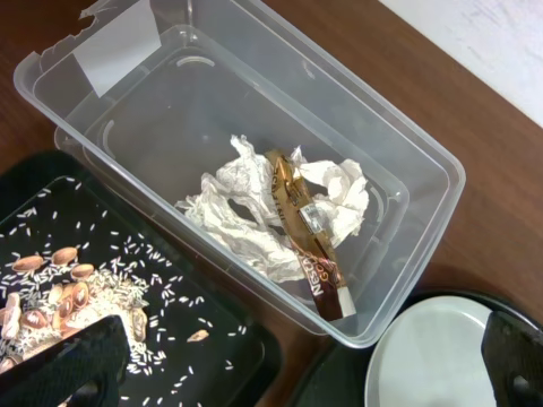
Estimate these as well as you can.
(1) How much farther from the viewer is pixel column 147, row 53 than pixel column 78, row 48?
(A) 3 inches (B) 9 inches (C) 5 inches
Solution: A
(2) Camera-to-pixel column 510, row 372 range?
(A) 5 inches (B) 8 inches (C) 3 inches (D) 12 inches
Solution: C
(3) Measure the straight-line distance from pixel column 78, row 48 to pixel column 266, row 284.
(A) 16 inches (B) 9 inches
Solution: B
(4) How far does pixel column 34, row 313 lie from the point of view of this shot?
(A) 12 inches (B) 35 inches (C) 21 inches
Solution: A
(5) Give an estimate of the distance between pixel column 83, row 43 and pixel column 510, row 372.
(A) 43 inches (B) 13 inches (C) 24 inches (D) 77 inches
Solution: B
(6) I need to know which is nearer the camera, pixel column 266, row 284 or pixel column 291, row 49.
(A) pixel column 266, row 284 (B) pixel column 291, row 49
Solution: A
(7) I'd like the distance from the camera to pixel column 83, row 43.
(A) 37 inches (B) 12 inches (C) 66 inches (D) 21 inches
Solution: B
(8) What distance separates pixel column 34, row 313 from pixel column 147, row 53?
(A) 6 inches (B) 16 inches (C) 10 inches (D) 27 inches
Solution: C
